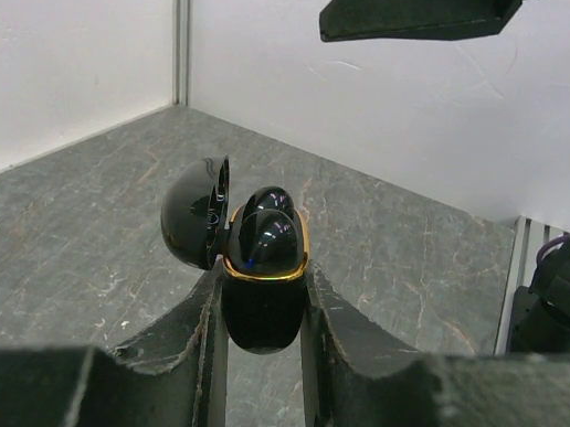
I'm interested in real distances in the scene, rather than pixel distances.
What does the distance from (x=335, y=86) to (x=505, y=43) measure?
27.9 centimetres

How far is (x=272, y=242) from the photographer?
0.114 meters

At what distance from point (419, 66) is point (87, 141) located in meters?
0.576

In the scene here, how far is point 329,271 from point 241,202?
0.611 feet

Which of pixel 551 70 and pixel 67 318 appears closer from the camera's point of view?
pixel 67 318

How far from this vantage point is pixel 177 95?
96.4cm

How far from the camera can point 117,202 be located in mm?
616

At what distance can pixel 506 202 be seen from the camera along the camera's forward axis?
0.742m

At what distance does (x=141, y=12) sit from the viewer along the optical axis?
79.5cm

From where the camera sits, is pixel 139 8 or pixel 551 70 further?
pixel 139 8

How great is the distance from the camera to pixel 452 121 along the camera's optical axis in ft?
2.377

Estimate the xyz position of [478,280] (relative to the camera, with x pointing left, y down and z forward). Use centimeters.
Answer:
(-26.2, 9.2, 59.0)

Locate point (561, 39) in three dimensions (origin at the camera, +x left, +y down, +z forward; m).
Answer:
(-0.386, -0.243, 0.610)

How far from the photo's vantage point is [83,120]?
772 millimetres

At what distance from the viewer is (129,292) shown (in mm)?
482

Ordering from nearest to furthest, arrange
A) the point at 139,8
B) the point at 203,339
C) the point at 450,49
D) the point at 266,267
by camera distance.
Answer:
the point at 203,339 < the point at 266,267 < the point at 450,49 < the point at 139,8

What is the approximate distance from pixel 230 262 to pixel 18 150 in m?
0.706

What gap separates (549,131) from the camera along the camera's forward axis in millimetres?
667

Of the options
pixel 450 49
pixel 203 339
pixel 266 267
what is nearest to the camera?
pixel 203 339

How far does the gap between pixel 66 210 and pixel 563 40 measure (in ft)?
2.388

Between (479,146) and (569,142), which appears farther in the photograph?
(479,146)

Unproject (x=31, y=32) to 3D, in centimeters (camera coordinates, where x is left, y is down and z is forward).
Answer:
(37.7, -26.9, 63.0)

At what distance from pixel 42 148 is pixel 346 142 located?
53.6cm
